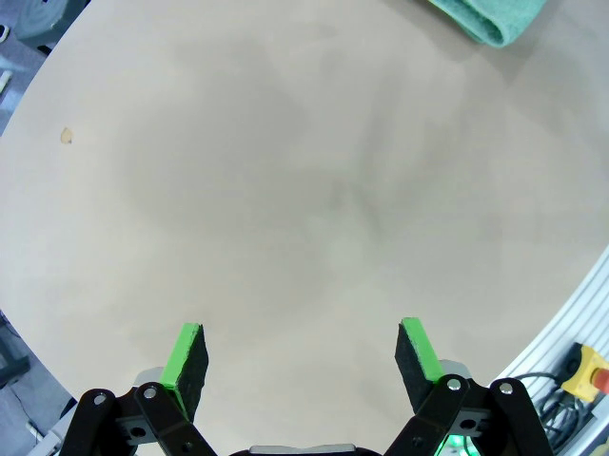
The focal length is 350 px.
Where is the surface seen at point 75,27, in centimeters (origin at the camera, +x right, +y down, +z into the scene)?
(-24.7, -22.5, 26.7)

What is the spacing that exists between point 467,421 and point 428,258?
209 mm

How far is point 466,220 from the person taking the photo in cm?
28.0

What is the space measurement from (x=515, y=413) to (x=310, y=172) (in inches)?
9.26

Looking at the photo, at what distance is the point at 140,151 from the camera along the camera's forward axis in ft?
0.933

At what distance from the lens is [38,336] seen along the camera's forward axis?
322 mm

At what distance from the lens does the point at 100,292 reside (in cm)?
30.7

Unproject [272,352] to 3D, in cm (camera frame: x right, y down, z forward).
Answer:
(-2.8, 11.0, 30.6)

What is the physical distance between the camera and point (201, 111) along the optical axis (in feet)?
0.909

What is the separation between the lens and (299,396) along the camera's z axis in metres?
0.312

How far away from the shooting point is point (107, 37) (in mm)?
269

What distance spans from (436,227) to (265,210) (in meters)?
0.147

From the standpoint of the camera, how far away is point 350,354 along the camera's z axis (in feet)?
0.993

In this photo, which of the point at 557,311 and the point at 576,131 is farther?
the point at 557,311

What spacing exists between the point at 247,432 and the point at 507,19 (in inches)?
18.46

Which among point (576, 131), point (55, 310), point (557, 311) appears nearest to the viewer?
point (576, 131)

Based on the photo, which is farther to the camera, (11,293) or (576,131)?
(11,293)

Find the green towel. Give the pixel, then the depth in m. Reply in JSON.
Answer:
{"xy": [490, 17], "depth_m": 0.219}
